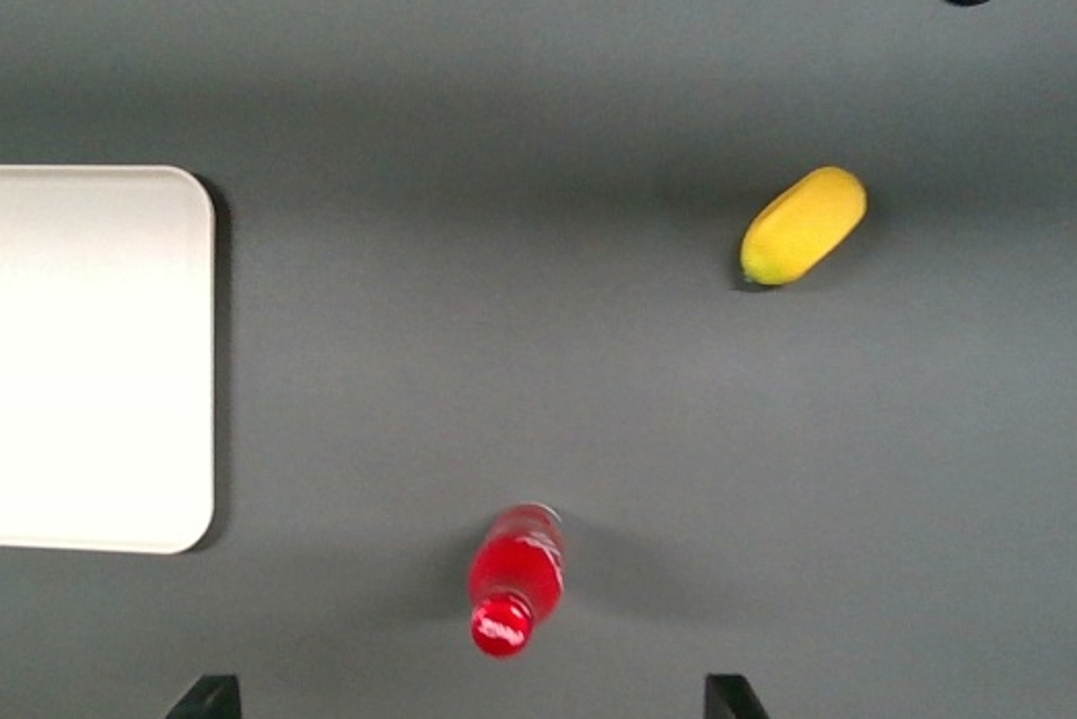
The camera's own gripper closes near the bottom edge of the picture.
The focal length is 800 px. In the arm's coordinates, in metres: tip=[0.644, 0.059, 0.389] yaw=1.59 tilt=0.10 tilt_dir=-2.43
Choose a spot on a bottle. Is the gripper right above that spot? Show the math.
Bottle: at (515, 575)
Going straight down, the gripper lands at: (539, 464)
Offset right in the picture: about -0.007 m
Offset up in the picture: about -0.040 m
Picture right, in the arm's axes = (cos(yaw), sin(yaw)) = (cos(1.59), sin(1.59)) = (-0.019, 1.000)
Picture up, in the arm's axes = (-sin(yaw), cos(yaw)) = (-1.000, -0.019)
Move = offset right * picture right + offset up * picture up = -0.007 * (-0.019, 1.000) + (-0.040) * (-1.000, -0.019) = (0.040, -0.006) m
Goal = tip + move = (0.644, 0.059) + (0.040, -0.006) = (0.684, 0.053) m
Distance to move = sqrt(0.040^2 + (-0.006)^2) = 0.040 m
Lined up (within 0.02 m)? 0.040 >= 0.02, so no
